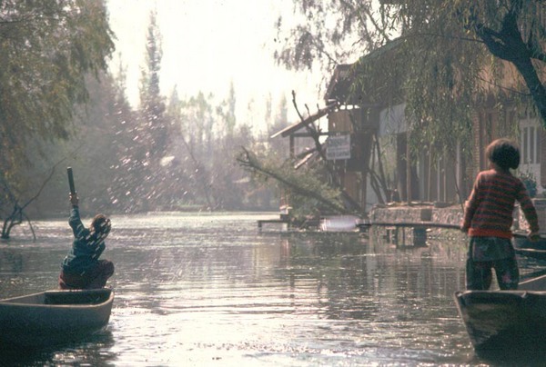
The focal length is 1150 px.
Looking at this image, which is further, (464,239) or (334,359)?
(464,239)

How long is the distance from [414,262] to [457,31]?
18.2 feet

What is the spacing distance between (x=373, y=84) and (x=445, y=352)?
13.8 meters

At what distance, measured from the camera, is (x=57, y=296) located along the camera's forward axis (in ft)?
41.2

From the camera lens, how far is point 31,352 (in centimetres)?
1063

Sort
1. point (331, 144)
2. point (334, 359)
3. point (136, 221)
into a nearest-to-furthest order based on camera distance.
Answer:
point (334, 359) < point (331, 144) < point (136, 221)

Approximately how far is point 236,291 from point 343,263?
700 cm

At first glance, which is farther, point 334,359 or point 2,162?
point 2,162

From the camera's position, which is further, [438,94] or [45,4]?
[45,4]

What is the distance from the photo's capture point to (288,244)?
34156mm

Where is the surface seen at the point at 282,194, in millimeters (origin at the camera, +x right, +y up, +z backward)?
(436, -519, -52344)

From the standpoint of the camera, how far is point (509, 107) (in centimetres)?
3350

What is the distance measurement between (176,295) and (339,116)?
35.3 metres

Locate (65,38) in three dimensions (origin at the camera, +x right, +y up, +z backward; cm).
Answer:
(-555, 387, -3061)

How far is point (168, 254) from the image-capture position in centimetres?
2989

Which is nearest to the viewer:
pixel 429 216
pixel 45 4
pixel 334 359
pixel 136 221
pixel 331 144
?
pixel 334 359

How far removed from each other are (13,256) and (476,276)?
20914 millimetres

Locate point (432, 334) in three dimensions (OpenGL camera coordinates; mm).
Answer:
(1605, -1522, -11531)

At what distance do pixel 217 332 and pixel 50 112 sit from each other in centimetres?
2013

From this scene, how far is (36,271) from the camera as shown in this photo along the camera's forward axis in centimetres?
2317

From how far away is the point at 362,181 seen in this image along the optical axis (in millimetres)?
51438

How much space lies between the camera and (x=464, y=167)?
117ft

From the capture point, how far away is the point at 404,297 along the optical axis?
15.9m
